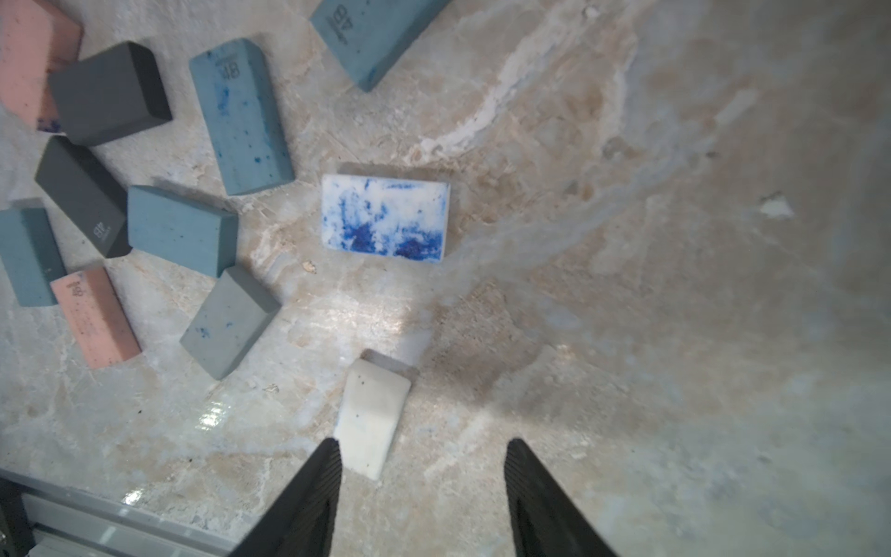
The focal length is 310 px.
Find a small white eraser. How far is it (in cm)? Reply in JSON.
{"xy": [376, 391], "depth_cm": 12.3}
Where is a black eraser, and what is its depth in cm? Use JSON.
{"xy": [109, 97], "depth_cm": 11.9}
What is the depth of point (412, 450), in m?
0.137
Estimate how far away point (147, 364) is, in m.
0.160
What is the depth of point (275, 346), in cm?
14.0
